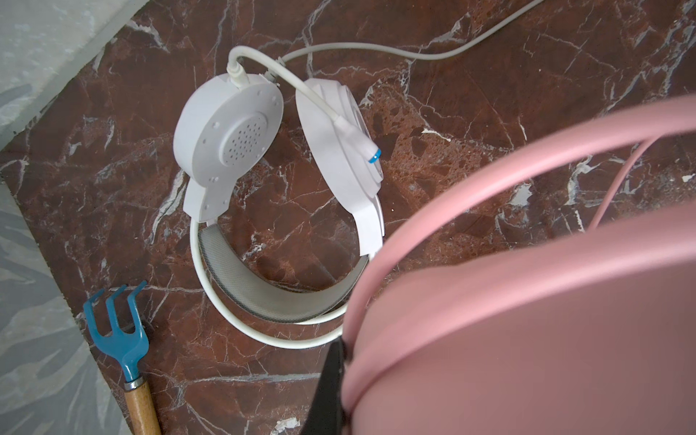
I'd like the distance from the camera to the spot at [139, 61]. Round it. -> 28 centimeters
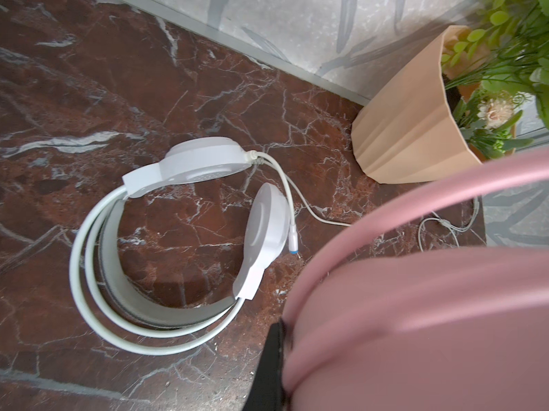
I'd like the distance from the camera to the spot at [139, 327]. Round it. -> 27 centimeters
